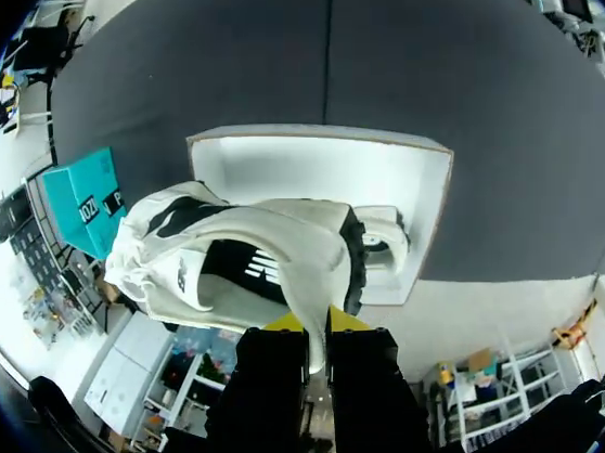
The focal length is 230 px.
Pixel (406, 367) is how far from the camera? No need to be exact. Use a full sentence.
The range from the camera to pixel (406, 367) is 2.15 m.
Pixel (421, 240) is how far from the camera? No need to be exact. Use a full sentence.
The range from the camera to pixel (421, 240) is 0.33 m.
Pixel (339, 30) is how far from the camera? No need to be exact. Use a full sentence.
The range from the camera to pixel (339, 30) is 0.26 m.
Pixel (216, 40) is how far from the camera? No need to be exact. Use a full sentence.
The range from the camera to pixel (216, 40) is 0.29 m.
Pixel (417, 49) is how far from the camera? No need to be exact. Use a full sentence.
The range from the camera to pixel (417, 49) is 0.24 m.
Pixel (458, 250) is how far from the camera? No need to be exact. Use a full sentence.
The range from the camera to pixel (458, 250) is 0.41 m.
